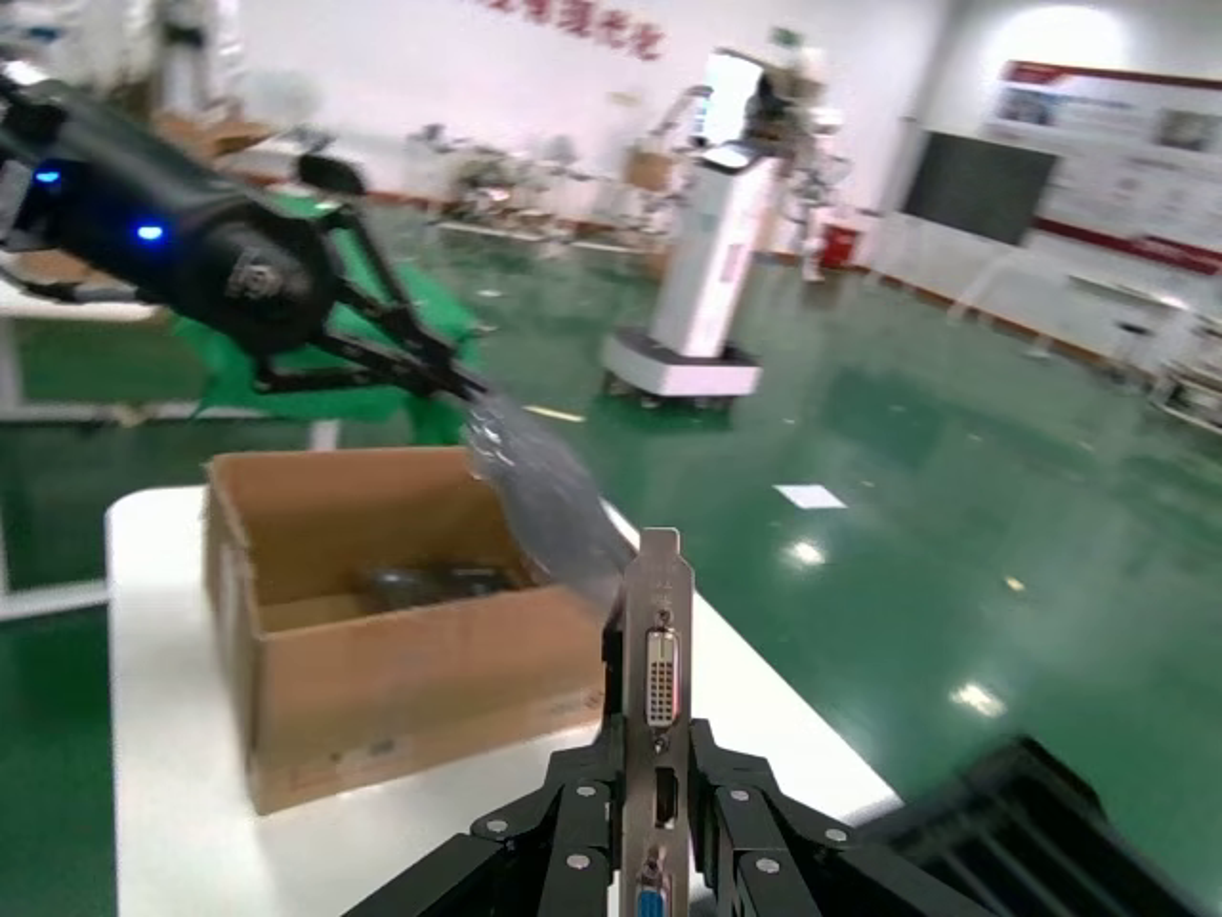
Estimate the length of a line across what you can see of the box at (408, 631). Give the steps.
Actual span ≈ 28.8 cm
Edges: (369, 449), (437, 762)
Span in the image = sqrt((437 - 369)^2 + (762 - 449)^2) = 320 px
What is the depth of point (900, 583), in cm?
253.6
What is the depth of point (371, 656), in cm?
50.6
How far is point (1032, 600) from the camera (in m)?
2.641
